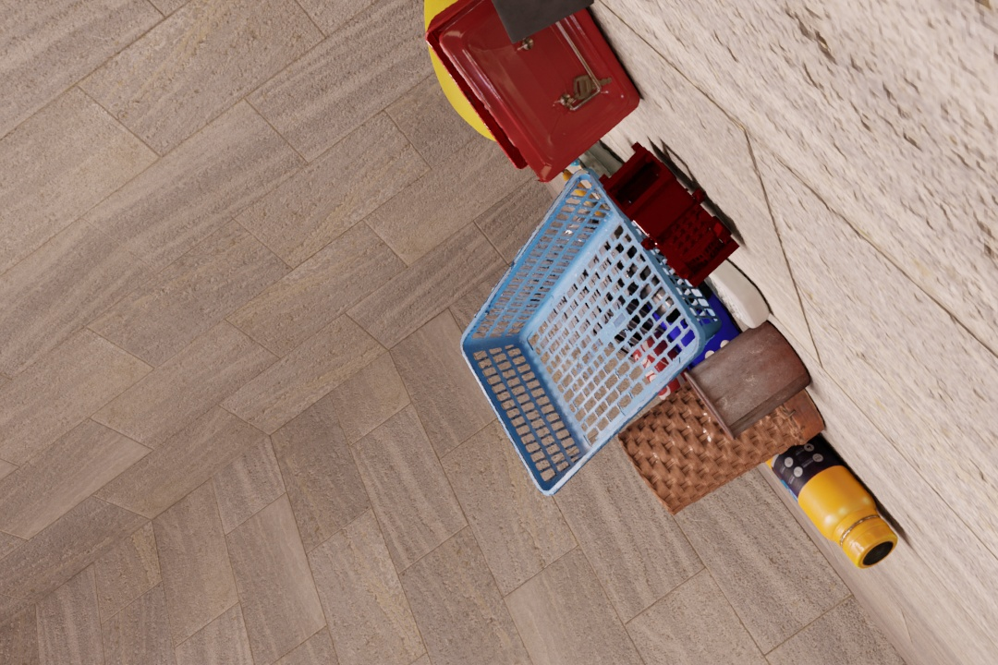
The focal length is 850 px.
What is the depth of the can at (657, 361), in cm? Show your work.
Edge pixels: (644, 338), (678, 389)
Real size ≈ 8.2 cm
Size in pixels = sqrt((678 - 644)^2 + (389 - 338)^2) = 61 px
Distance from the camera = focal length * real size / size in pixels = 850 * 8.2 / 61 = 114.3 cm
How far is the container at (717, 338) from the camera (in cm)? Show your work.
Edge pixels: (687, 367), (739, 329)
Real size ≈ 8.6 cm
Size in pixels = sqrt((739 - 687)^2 + (367 - 329)^2) = 64 px
Distance from the camera = focal length * real size / size in pixels = 850 * 8.6 / 64 = 114.2 cm
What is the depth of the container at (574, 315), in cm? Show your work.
Edge pixels: (520, 459), (700, 292)
Real size ≈ 30.4 cm
Size in pixels = sqrt((700 - 520)^2 + (459 - 292)^2) = 246 px
Distance from the camera = focal length * real size / size in pixels = 850 * 30.4 / 246 = 105.0 cm
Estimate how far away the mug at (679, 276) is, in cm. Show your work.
Edge pixels: (635, 228), (707, 324)
Real size ≈ 14.7 cm
Size in pixels = sqrt((707 - 635)^2 + (324 - 228)^2) = 120 px
Distance from the camera = focal length * real size / size in pixels = 850 * 14.7 / 120 = 104.1 cm
